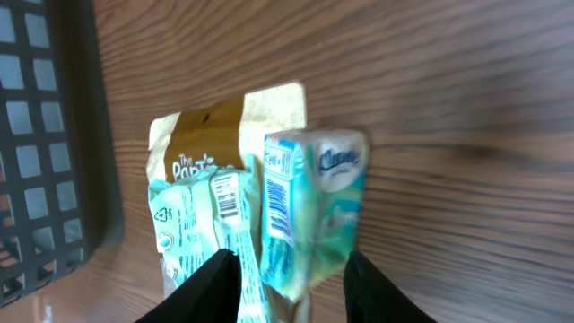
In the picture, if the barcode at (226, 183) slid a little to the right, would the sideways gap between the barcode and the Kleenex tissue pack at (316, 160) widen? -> No.
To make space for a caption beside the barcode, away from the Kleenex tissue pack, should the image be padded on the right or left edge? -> Left.
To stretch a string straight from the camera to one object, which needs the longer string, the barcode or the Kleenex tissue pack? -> The barcode.
